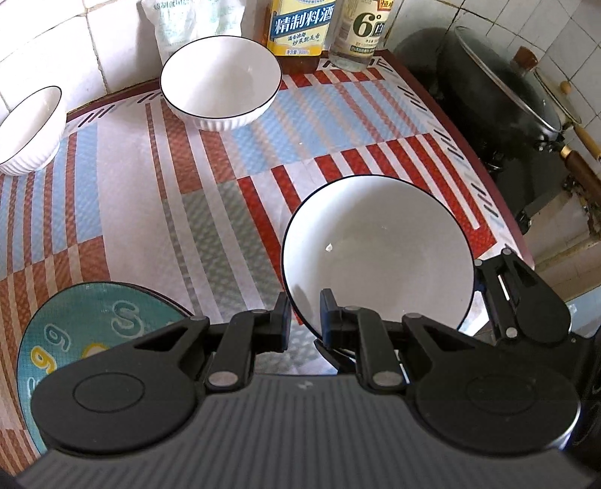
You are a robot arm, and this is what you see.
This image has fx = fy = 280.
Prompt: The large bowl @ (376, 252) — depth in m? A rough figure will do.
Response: From the viewpoint of this photo, the large bowl @ (376, 252) is 0.18 metres away.

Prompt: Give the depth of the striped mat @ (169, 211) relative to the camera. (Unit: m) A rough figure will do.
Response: In camera coordinates, the striped mat @ (169, 211) has a depth of 0.23 metres.

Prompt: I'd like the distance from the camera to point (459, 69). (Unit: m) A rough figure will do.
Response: The z-distance from the camera to point (459, 69) is 0.32 metres.

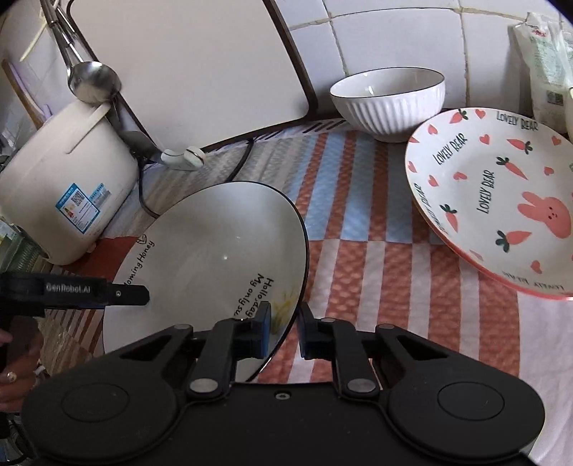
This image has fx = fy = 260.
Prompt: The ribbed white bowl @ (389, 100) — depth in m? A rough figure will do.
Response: From the viewpoint of this photo, the ribbed white bowl @ (389, 100) is 0.19 metres away.

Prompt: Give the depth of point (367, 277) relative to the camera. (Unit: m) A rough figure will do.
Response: In camera coordinates, point (367, 277) has a depth of 0.18 metres.

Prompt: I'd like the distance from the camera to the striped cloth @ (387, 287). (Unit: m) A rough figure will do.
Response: The z-distance from the camera to the striped cloth @ (387, 287) is 0.17 metres.

